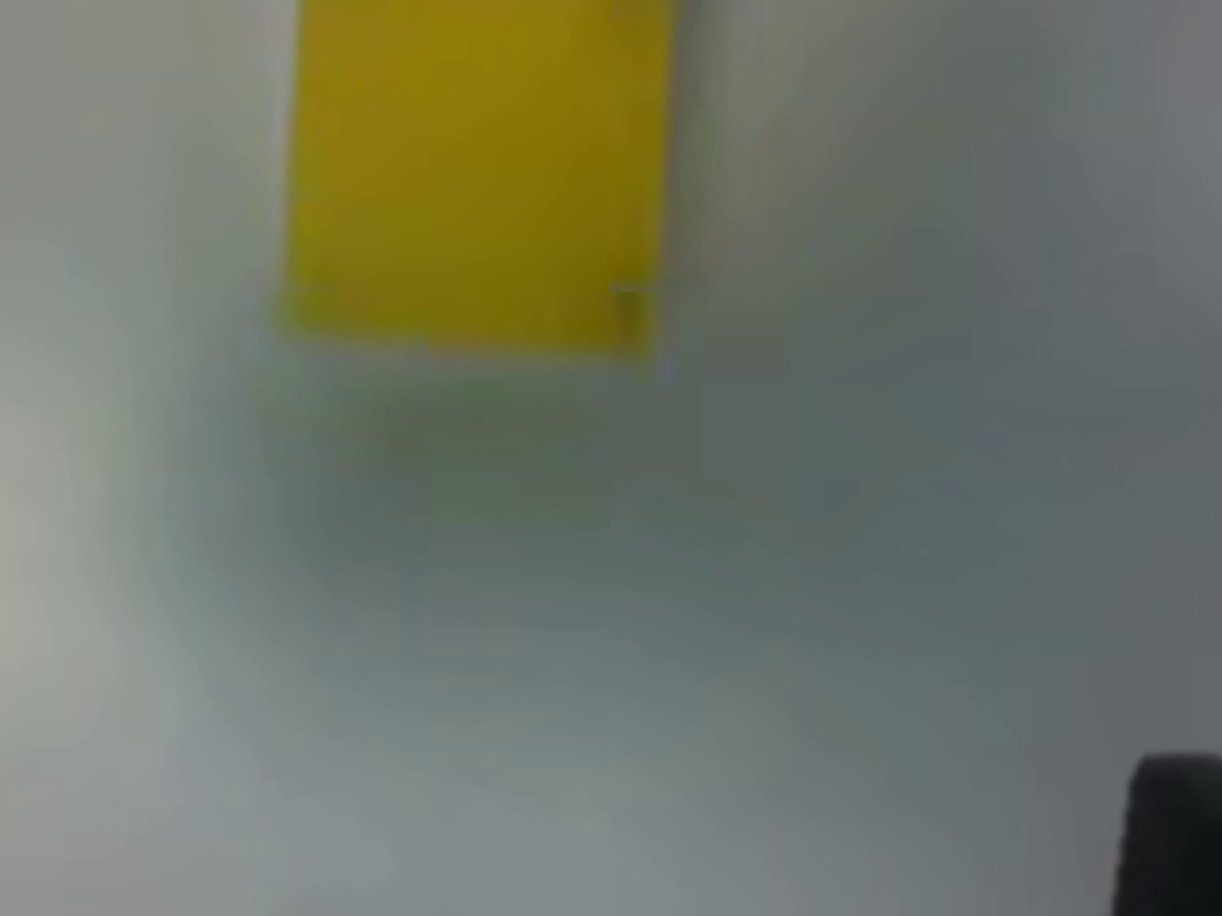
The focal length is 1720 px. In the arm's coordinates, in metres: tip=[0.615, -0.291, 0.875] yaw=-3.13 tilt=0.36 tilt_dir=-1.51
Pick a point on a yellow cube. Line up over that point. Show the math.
Yellow cube: at (486, 146)
Spot straight below the gripper: (439, 630)
Gap right in the picture ≈ 0.004 m
Gap up in the picture ≈ 0.058 m
Picture right, in the arm's axes = (cos(yaw), sin(yaw)) = (cos(-3.13), sin(-3.13)) = (-1.000, -0.012)
Picture up, in the arm's axes = (-sin(yaw), cos(yaw)) = (0.012, -1.000)
Move = gap right × picture right + gap up × picture up = 0.004 × (-1.000, -0.012) + 0.058 × (0.012, -1.000) = (-0.003, -0.058) m
New position = tip + move = (0.615, -0.291) + (-0.003, -0.058) = (0.612, -0.349) m
Distance to move = √((-0.003)² + (-0.058)²) = 0.058 m
Already lined up (within 0.02 m)? 0.058 ≥ 0.02, so no
